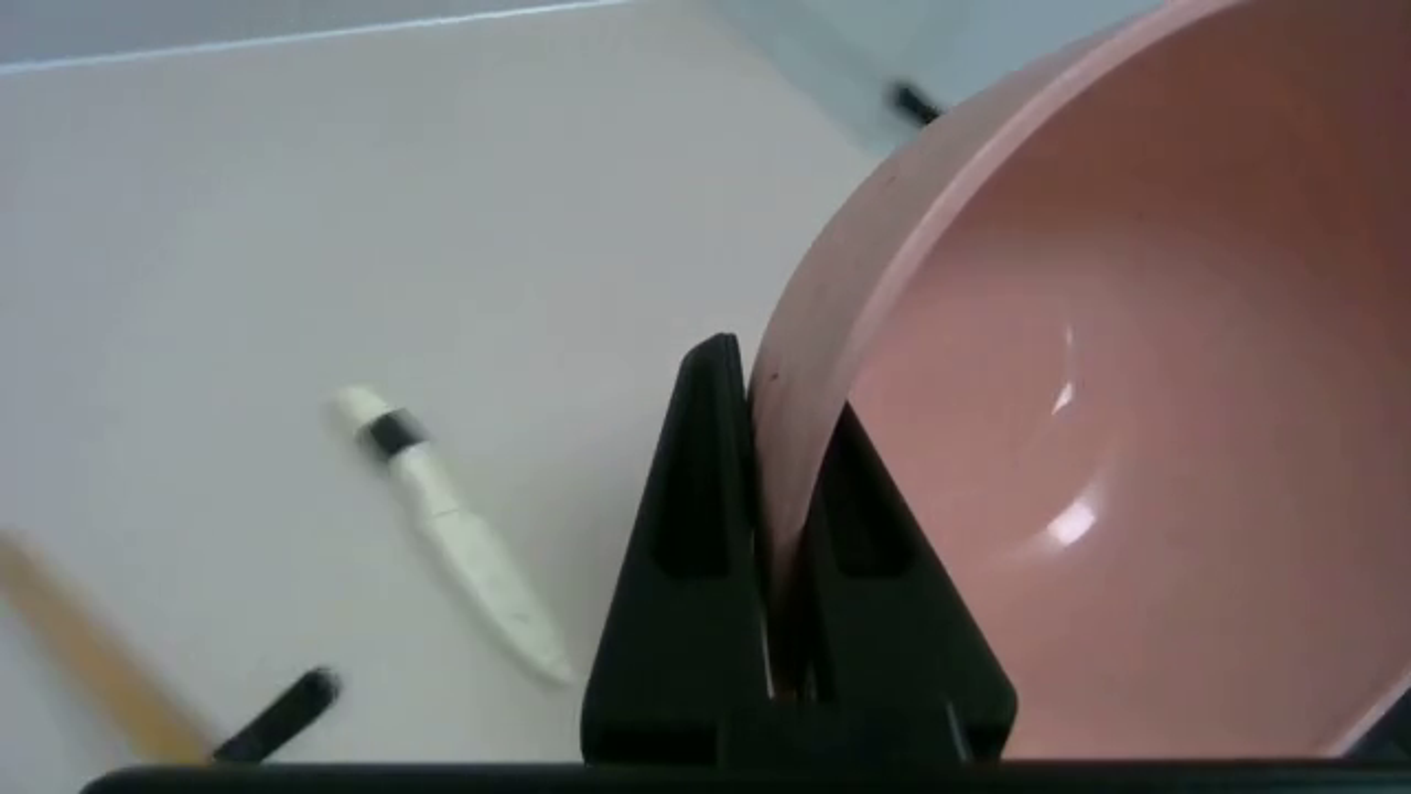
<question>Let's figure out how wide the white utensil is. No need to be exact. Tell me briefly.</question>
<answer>Around 3 cm across.</answer>
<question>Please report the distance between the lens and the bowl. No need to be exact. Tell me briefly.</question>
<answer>Maybe 16 cm.</answer>
